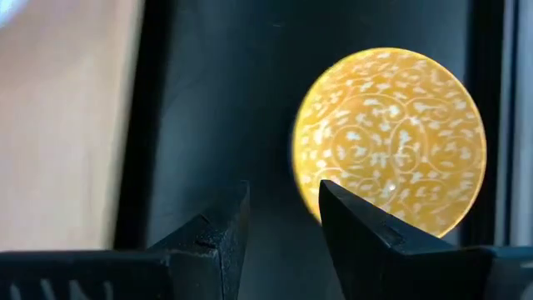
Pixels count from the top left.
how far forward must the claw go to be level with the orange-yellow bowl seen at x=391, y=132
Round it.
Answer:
4 in.
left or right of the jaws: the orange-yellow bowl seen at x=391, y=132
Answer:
Hmm, right.
